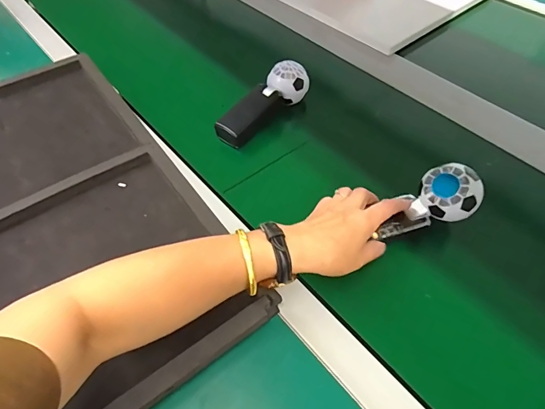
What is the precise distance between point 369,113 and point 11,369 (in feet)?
1.897

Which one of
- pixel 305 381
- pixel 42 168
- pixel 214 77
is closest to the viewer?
pixel 305 381

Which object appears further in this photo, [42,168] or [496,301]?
[42,168]

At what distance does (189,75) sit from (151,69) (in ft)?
0.344

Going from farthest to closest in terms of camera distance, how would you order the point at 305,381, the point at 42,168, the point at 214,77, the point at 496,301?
the point at 214,77 > the point at 42,168 > the point at 496,301 > the point at 305,381

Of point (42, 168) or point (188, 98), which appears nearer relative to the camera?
point (42, 168)

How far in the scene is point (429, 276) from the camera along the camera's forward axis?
442 millimetres

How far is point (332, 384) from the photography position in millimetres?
324

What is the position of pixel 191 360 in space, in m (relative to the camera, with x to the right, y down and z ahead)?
(-0.072, 0.137, 0.320)

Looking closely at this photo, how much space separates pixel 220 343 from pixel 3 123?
1.507ft

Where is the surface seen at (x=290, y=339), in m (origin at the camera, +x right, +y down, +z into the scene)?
(0.018, 0.130, 0.349)

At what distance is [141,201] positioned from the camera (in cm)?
43.9

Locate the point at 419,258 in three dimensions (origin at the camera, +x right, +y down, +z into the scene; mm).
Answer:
(183, 68, 451)

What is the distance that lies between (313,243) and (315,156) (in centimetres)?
31.8

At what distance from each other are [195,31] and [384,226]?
0.847 m

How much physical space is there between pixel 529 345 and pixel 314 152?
1.283 feet

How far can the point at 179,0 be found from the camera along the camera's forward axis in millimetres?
948

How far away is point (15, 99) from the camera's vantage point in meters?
0.551

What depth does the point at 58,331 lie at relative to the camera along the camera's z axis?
0.788 ft

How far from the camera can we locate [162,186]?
0.450 meters

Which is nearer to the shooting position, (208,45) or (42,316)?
(42,316)

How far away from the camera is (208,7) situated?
975mm

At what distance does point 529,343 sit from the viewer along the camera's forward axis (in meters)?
0.377
